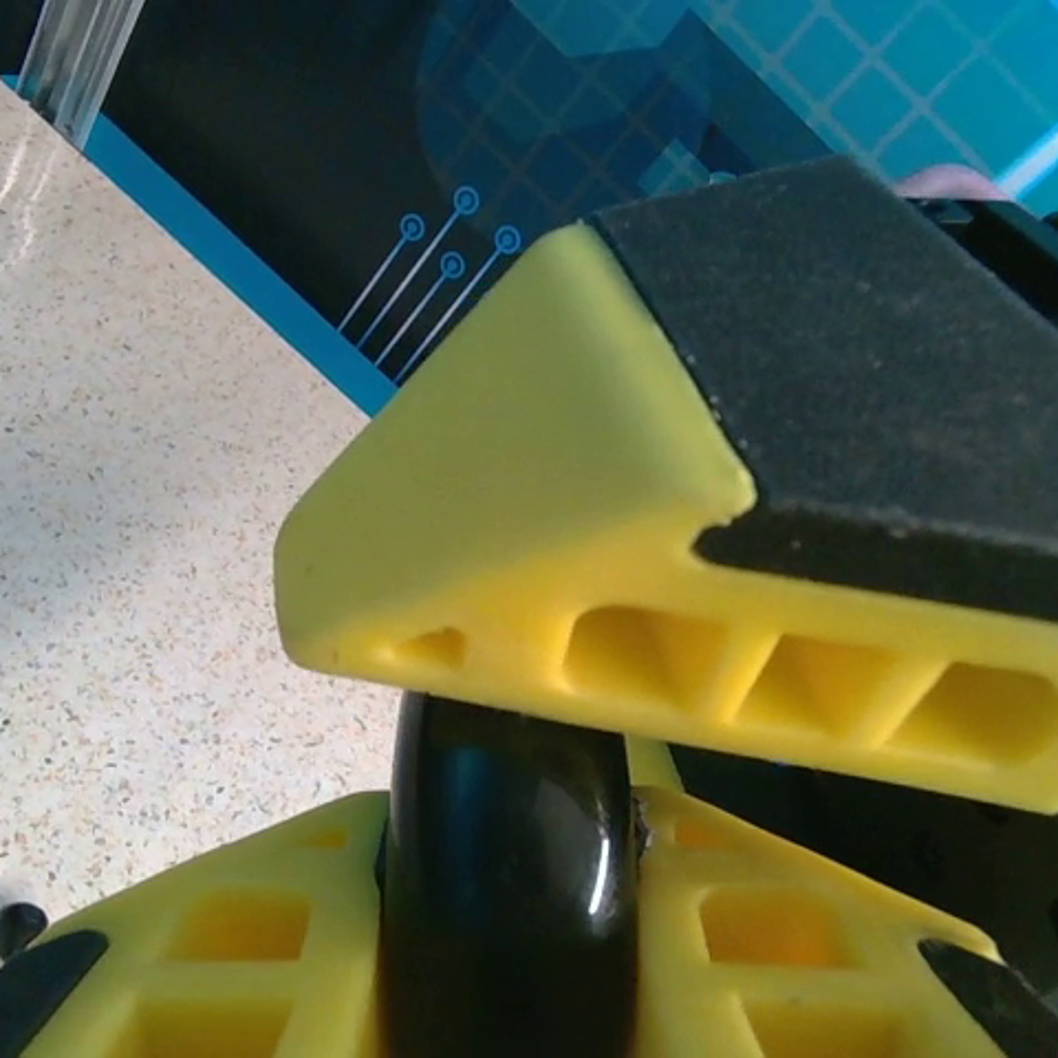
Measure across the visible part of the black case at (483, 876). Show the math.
Physical size ≈ 2.0 cm
Opposite edges: (378, 876), (638, 876)
Size in the image = 638 − 378 = 260 px
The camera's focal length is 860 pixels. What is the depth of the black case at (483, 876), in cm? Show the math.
Distance = focal length × physical size ÷ size in the image = 860 × 2.0 ÷ 260 = 6.6 cm
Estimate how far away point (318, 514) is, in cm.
7.2
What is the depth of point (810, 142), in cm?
47.6
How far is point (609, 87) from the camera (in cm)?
49.8
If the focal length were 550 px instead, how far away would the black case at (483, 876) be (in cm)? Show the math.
Distance = focal length × physical size ÷ size in the image = 550 × 2.0 ÷ 260 = 4.2 cm
